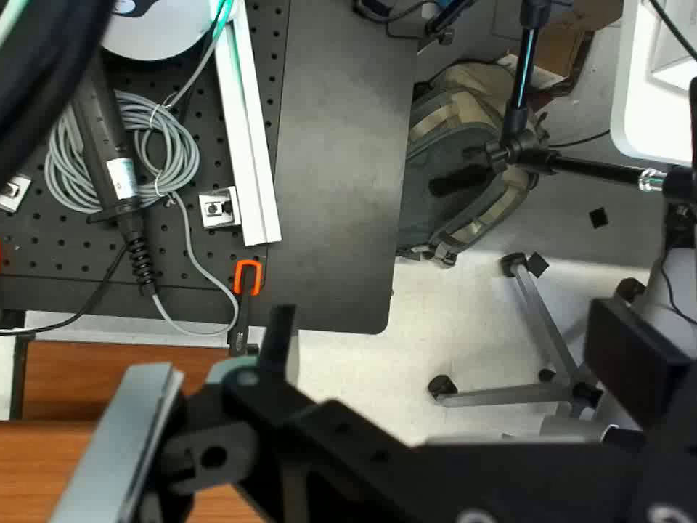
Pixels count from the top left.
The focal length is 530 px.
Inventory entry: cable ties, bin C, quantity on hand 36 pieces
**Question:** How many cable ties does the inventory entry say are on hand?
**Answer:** The entry lists 36 pieces on hand.

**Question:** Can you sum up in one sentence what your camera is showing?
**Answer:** It's a view down over a cluttered workspace, with a dark perforated board holding coiled cable and hardware, a backpack on the pale floor, and black gripper parts in the foreground.

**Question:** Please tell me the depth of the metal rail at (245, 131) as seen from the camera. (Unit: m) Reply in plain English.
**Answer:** Estimated at 0.540 m.

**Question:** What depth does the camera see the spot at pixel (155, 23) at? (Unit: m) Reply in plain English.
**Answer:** 0.520 m, roughly.

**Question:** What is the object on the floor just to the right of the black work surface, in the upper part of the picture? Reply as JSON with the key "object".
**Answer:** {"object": "grey and tan backpack"}

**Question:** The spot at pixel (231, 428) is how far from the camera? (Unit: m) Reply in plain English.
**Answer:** Maybe 0.098 m.

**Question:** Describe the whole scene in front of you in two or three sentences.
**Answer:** A black work surface with a perforated section fills the upper left, carrying a bundle of grey cable, a light metal bar and an orange-and-black clamp near its edge. To the right, a grey and tan backpack sits on the pale floor near a wheeled base and some black support arms. Black mechanical parts cross the bottom of the view, with an orange-brown wooden surface at the lower left.

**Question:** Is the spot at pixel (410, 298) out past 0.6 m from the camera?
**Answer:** yes

